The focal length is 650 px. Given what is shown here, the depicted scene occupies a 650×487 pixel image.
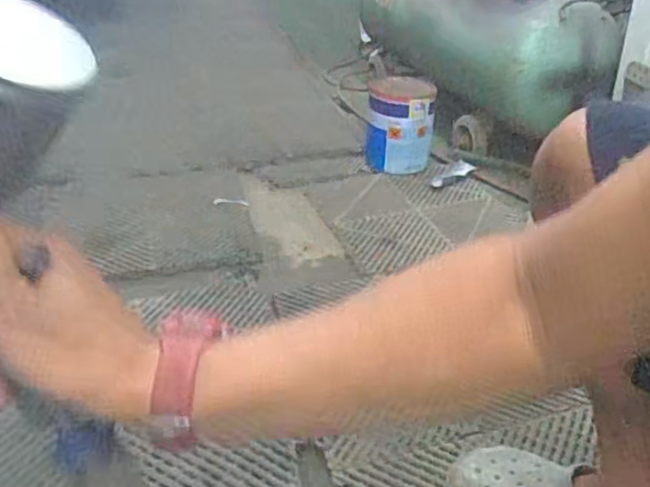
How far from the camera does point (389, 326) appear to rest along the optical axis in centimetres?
37.5

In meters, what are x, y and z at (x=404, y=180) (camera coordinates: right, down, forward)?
(0.207, -0.161, 1.617)

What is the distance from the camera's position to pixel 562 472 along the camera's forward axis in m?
0.737

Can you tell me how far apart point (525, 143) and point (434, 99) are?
302mm

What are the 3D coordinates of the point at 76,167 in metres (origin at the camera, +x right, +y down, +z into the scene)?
(-0.535, -0.172, 1.493)

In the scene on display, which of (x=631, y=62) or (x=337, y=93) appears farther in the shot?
(x=337, y=93)

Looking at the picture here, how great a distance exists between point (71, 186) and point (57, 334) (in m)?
1.208

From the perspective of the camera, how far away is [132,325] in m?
0.385

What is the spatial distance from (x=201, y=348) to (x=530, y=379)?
7.42 inches

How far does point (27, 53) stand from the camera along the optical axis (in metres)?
0.418

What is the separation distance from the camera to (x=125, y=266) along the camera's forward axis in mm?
1227

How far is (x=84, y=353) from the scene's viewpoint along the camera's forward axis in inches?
14.39

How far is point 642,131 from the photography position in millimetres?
1215

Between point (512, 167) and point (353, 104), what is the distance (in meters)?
0.612

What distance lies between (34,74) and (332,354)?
0.259 meters

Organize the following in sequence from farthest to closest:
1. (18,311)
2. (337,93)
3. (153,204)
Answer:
(337,93) → (153,204) → (18,311)

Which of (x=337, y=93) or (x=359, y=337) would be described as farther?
(x=337, y=93)

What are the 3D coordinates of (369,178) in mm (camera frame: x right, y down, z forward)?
(117, -166, 1626)

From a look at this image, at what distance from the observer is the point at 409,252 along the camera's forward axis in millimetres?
1340

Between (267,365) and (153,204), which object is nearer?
(267,365)

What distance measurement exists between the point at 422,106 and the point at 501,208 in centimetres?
32.9

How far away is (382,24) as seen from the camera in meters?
2.133

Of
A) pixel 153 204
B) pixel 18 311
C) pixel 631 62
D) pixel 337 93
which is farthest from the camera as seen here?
pixel 337 93
